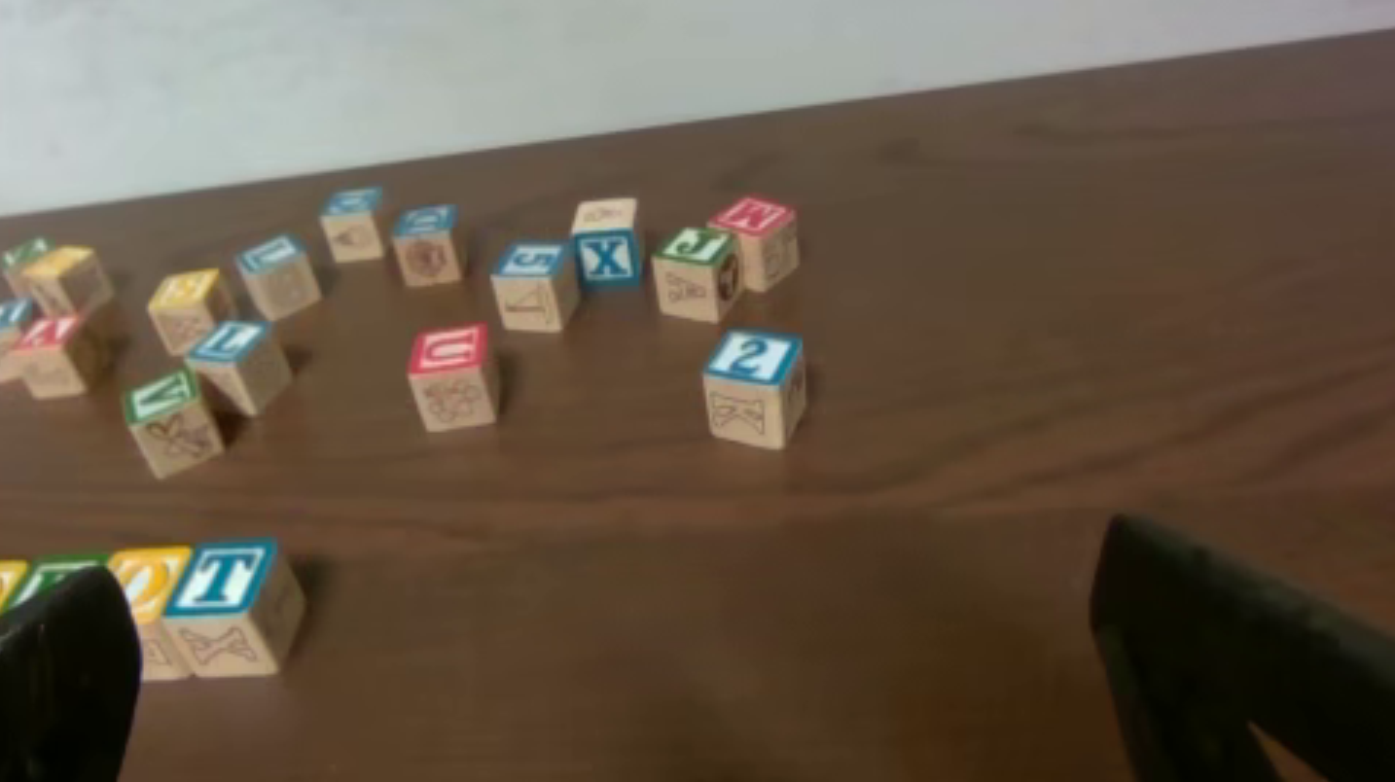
Would it be wrong to deny that the cube seen at <453, 360> is to the left of the wooden block seen at <757, 363>, from the camera's perspective?
yes

In a Ken Burns effect going from the wooden block seen at <757, 363> to the cube seen at <453, 360>, does the view drift left or right?
left

